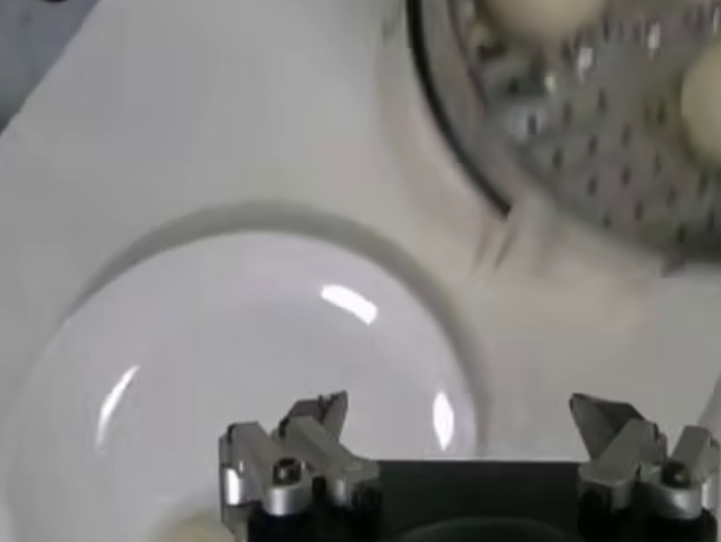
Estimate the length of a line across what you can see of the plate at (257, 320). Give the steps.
Physical span ≈ 30.6 cm
Edges: (8, 470), (429, 312)
Span in pixels = √((429 - 8)² + (470 - 312)²) = 450 px
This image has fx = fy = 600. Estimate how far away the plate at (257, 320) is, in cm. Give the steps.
Distance = focal length · physical span / span in pixels = 600 · 30.6 / 450 = 40.8 cm
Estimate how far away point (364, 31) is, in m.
0.465
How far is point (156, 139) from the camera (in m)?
0.420
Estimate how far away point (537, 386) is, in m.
0.500
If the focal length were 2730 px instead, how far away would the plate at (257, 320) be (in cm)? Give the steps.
Distance = focal length · physical span / span in pixels = 2730 · 30.6 / 450 = 185.6 cm
